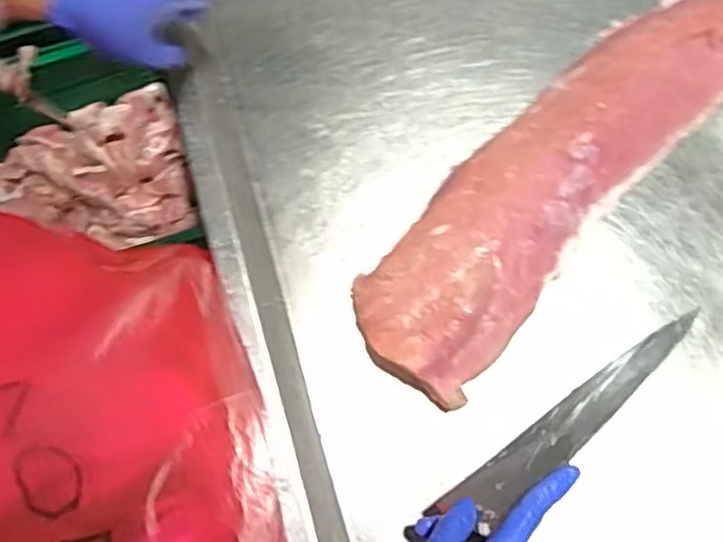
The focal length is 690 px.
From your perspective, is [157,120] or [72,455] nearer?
[72,455]

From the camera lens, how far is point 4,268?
314mm

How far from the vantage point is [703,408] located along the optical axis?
0.582 meters

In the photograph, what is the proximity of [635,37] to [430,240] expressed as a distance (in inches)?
10.58

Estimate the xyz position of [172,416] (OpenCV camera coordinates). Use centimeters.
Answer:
(-9.8, 7.6, 36.5)

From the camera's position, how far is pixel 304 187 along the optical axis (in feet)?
2.142

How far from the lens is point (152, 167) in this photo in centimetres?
119.4

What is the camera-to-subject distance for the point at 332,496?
58.4 centimetres

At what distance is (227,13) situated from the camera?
0.706 m

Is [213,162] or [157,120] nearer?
[213,162]

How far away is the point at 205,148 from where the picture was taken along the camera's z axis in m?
0.646

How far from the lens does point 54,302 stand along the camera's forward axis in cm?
33.3

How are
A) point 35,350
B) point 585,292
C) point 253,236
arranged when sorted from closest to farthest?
point 35,350 < point 253,236 < point 585,292

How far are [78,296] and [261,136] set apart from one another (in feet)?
1.139

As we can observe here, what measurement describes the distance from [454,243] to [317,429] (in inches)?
7.89

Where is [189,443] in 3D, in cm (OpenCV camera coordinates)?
(-9.0, 9.0, 36.6)

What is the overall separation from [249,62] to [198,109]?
2.88 inches

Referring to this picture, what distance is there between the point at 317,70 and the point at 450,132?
14.6 cm

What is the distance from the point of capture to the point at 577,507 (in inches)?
23.28

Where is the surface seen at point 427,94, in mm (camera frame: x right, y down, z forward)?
(64, -172, 673)

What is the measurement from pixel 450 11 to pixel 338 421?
41.4cm

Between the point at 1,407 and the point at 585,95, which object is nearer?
the point at 1,407

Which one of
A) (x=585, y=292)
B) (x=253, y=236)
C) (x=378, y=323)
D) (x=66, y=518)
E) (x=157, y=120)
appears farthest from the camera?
(x=157, y=120)
